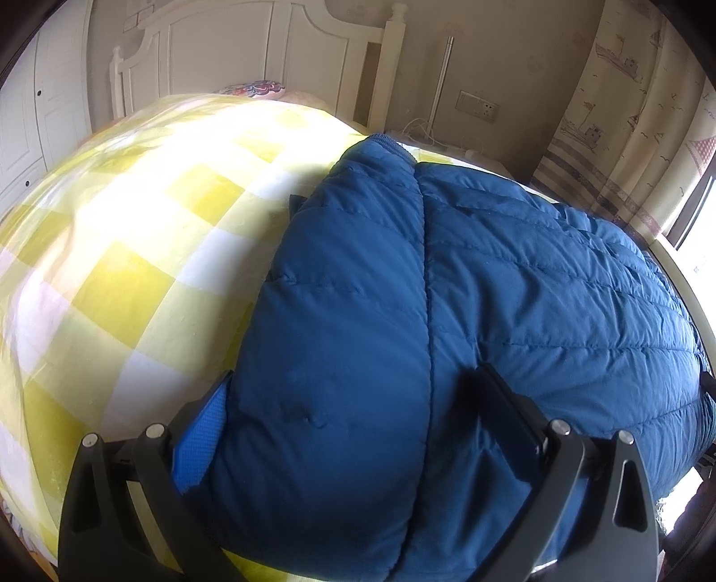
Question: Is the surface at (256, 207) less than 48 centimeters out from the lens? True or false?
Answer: True

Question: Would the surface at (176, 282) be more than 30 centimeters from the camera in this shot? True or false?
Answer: False

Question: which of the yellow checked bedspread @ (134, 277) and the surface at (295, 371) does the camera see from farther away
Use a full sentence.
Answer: Seen from the camera, of the yellow checked bedspread @ (134, 277) and the surface at (295, 371) the further one is the yellow checked bedspread @ (134, 277).

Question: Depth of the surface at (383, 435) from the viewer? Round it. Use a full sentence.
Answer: The distance between the lens and the surface at (383, 435) is 9 centimeters.

